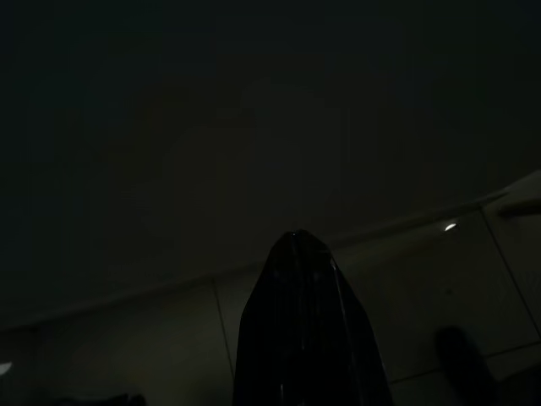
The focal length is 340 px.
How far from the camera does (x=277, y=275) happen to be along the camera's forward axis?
84 millimetres

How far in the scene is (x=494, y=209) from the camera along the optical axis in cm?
73.4

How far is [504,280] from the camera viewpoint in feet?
2.272

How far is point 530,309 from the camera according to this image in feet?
2.208

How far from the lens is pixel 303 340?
70mm

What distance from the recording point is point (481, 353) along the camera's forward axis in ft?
2.167

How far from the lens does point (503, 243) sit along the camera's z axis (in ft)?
2.339

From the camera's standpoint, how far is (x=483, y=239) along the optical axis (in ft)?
2.363
